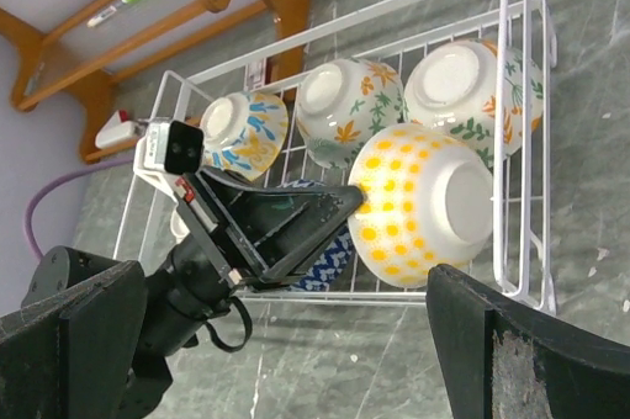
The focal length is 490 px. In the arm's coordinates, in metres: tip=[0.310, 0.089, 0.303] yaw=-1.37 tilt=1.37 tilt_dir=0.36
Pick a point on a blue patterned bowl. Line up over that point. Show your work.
Blue patterned bowl: at (339, 252)
Going straight down, the gripper lands at: (539, 364)
Error right in the image: about -0.136 m
Error up in the image: about 0.101 m
Image right, in the arm's axes = (cos(yaw), sin(yaw)) = (cos(-1.37), sin(-1.37)) = (0.199, -0.980)
Image up, in the arm's axes = (-sin(yaw), cos(yaw)) = (0.980, 0.199)
Move = error right * image right + error up * image up = -0.136 * (0.199, -0.980) + 0.101 * (0.980, 0.199) = (0.072, 0.153) m
Target = tip + move = (0.310, 0.089) + (0.072, 0.153) = (0.382, 0.242) m
Distance to move = sqrt(0.072^2 + 0.153^2) = 0.169 m
Already lined up (within 0.02 m)? 0.169 >= 0.02, so no
